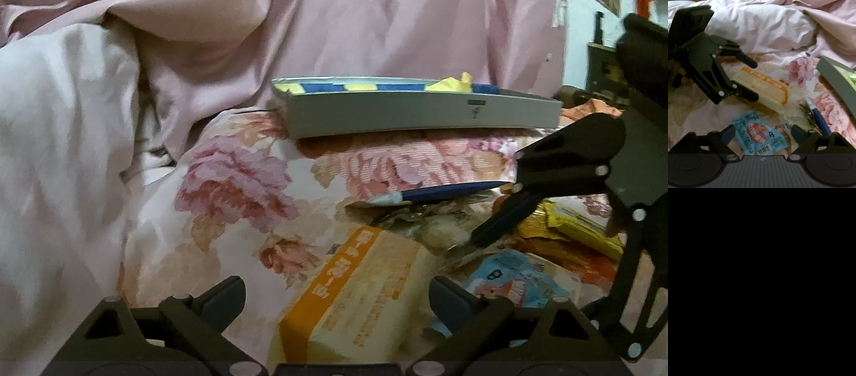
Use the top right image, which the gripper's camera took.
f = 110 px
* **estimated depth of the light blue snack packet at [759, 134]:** 0.157 meters.
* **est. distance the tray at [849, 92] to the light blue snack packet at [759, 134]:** 0.174 meters.
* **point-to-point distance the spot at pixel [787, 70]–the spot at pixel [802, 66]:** 0.047 meters.
